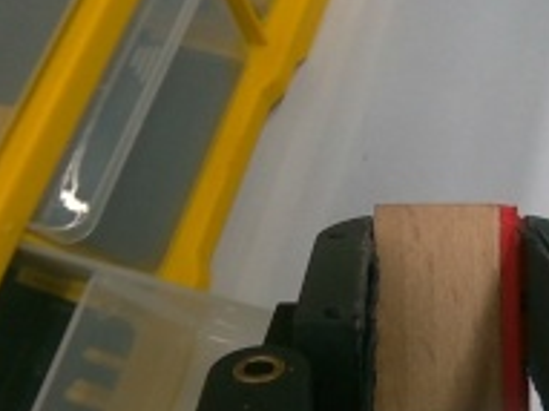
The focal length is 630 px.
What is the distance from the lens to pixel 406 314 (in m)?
0.090

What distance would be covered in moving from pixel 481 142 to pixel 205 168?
0.121m

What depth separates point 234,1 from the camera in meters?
0.261

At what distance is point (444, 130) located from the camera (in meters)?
0.276

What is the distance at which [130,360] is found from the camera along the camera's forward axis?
204mm

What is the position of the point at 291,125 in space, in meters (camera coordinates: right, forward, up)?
(0.009, 0.300, 0.038)

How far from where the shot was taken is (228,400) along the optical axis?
6.6 centimetres

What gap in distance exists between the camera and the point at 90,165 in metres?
0.192

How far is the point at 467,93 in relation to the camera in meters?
0.280

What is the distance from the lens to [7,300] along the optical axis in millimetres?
198

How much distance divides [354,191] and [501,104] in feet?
0.256

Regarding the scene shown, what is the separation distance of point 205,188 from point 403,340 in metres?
0.190

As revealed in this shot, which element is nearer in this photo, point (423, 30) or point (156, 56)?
point (156, 56)

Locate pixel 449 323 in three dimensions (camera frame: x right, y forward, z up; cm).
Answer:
(2.6, 8.9, -1.7)

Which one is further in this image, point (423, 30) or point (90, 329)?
point (423, 30)

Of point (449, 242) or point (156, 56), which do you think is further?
point (156, 56)

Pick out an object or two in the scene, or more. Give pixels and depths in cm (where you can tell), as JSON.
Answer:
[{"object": "small wooden block", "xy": [438, 314], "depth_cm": 8.9}, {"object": "clear drawer", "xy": [122, 366]}]

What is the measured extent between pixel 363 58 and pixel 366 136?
4.3cm
